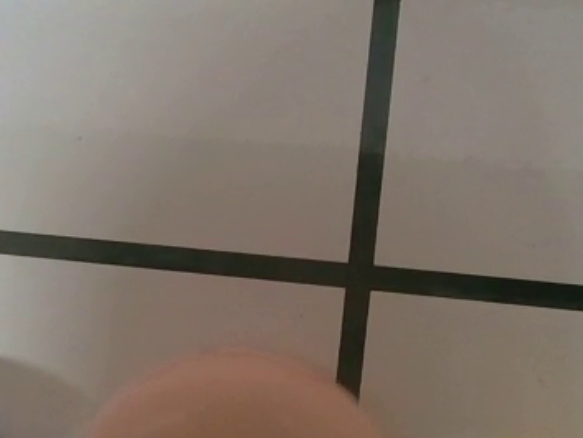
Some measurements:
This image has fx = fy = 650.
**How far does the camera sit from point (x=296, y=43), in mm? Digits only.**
105

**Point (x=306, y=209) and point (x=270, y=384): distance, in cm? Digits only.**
3.0

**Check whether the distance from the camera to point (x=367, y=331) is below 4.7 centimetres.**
no

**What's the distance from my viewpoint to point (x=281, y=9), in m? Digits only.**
0.105

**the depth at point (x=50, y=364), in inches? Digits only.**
4.2

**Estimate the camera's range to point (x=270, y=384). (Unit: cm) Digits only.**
8.8

